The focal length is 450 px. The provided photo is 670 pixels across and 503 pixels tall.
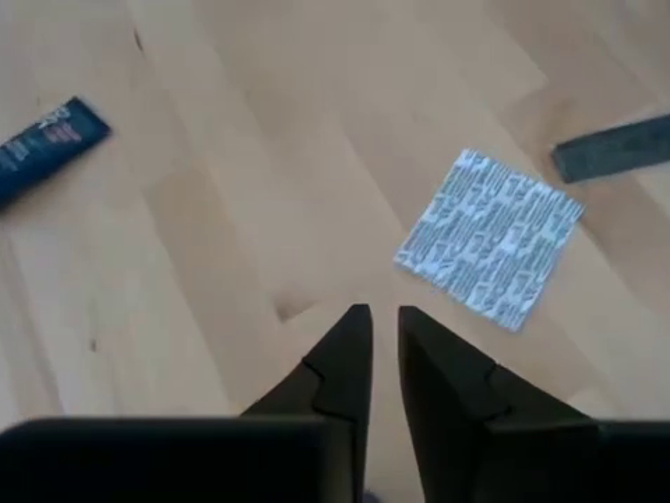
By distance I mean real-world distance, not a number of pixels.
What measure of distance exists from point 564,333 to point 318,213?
16.2cm

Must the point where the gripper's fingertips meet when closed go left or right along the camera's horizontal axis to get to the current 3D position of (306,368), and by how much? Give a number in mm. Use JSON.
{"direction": "left", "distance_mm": 18}

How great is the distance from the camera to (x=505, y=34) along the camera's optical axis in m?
0.316

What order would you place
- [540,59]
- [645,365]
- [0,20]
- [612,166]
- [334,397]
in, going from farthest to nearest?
1. [0,20]
2. [540,59]
3. [612,166]
4. [645,365]
5. [334,397]

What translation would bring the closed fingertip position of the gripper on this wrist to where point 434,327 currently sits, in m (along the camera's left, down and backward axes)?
(-0.008, -0.002, 0.016)

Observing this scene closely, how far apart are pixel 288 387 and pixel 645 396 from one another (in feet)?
0.825

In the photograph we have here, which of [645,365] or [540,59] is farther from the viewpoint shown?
[540,59]

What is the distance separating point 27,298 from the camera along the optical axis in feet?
0.985

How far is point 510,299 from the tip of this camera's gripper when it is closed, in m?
0.178

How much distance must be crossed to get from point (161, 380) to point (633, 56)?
0.371 meters

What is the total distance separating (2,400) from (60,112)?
199 mm

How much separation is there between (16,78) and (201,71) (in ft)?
0.502

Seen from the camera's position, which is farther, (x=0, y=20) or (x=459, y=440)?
(x=0, y=20)

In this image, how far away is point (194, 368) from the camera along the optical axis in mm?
273

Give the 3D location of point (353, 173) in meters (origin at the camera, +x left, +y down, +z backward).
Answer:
(-0.012, -0.051, -0.298)

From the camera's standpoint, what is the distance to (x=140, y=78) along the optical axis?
0.342 meters

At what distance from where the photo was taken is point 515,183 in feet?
0.928

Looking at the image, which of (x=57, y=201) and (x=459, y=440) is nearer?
(x=459, y=440)

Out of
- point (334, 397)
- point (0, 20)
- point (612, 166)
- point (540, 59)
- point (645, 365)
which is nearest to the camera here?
point (334, 397)

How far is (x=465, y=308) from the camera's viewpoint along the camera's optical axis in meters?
0.264

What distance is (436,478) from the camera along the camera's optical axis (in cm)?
7.8

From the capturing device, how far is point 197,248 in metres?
0.296

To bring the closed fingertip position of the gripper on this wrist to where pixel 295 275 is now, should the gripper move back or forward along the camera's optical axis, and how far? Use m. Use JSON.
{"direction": "forward", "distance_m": 0.173}

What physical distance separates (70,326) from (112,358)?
1.48 inches

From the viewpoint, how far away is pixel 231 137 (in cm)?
31.7

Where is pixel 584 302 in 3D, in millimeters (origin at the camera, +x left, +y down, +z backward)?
(-143, 29, -257)

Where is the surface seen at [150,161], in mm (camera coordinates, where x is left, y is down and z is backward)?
(130, -63, -320)
